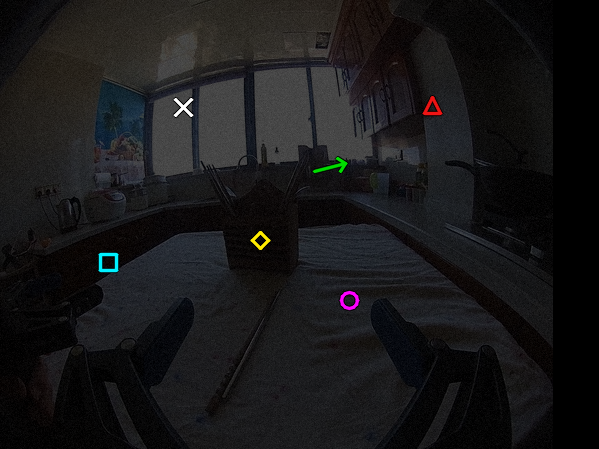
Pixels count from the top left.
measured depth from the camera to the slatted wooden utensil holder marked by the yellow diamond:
41.0 cm
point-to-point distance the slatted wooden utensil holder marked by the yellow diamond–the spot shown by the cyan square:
113.6 cm
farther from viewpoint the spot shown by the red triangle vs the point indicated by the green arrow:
the point indicated by the green arrow
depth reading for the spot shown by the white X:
199.6 cm
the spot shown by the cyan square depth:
95.2 cm
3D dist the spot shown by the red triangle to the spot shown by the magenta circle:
95.5 cm
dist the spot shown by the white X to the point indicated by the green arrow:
195.6 cm
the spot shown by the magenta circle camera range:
30.5 cm
